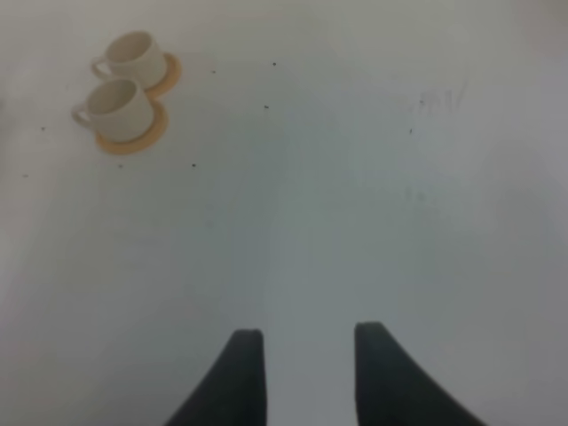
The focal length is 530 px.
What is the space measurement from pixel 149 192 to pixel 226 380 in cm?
37.7

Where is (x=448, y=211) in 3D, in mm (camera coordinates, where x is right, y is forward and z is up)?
(117, 377, 3)

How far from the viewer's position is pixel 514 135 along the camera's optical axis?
1.339ft

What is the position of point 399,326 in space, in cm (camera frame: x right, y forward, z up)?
(7.3, 33.2, -6.8)

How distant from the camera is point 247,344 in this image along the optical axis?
4.24 inches

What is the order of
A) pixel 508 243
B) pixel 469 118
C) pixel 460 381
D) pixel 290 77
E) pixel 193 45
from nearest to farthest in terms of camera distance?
pixel 460 381 → pixel 508 243 → pixel 469 118 → pixel 290 77 → pixel 193 45

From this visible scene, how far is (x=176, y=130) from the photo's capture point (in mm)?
496

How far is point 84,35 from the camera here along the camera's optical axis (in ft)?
2.10

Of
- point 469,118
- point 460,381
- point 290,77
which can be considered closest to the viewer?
point 460,381

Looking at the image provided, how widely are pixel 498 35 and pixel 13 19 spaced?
0.59 metres

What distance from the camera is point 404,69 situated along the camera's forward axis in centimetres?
48.2

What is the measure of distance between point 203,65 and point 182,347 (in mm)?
314

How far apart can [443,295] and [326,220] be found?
0.10 m

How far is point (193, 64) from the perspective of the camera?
0.56 m

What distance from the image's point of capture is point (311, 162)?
434mm

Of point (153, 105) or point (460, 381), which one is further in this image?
point (153, 105)

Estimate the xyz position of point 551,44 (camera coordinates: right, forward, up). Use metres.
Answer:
(0.231, 0.463, 0.147)

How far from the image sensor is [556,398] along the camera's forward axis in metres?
0.29

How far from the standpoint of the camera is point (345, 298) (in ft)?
1.15

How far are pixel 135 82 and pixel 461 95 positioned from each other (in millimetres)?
284

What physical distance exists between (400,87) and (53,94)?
363mm

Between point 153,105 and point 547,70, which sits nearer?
point 547,70
